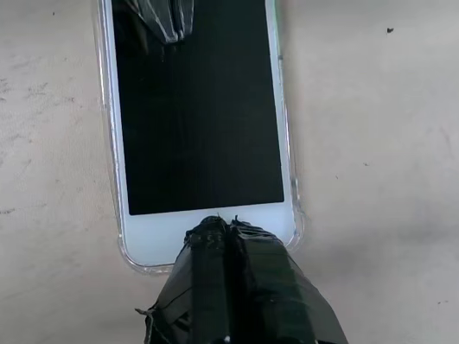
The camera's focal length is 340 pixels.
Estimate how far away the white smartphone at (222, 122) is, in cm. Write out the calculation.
Actual size ≈ 5.9 cm
Endpoints: (110, 136), (285, 115)
Apparent size = √((285 - 110)² + (136 - 115)²) = 176 px
Distance from the camera = focal length · actual size / apparent size = 340 · 5.9 / 176 = 11.4 cm
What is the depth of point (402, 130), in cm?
11.9
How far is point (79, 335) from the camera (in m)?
0.109
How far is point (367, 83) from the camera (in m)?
0.118
